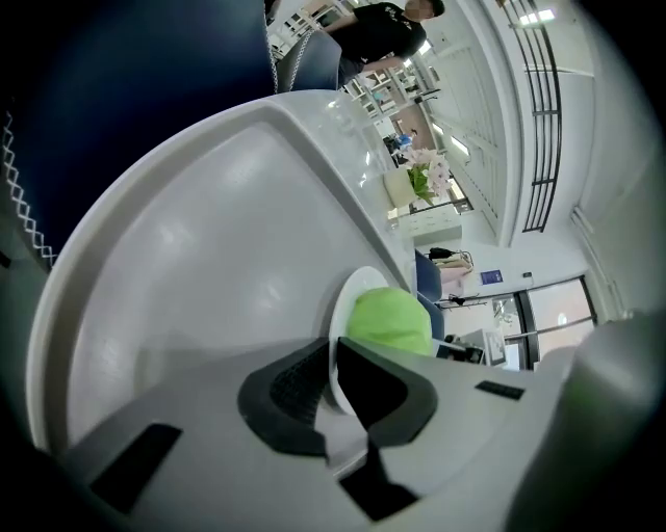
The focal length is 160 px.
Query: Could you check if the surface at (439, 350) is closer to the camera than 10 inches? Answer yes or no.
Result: Yes.
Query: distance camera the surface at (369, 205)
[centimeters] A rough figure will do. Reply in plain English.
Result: The camera is separated from the surface at (369, 205) by 31 centimeters.
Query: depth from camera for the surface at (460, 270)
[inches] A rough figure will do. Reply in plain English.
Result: From the lens, the surface at (460, 270) is about 100 inches away.
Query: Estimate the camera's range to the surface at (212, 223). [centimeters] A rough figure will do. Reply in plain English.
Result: The estimated depth of the surface at (212, 223) from the camera is 7 centimeters.
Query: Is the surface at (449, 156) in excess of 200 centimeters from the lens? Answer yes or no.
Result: Yes.
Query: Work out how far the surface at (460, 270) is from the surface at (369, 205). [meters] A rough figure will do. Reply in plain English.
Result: Straight-line distance, the surface at (460, 270) to the surface at (369, 205): 3.27 meters.
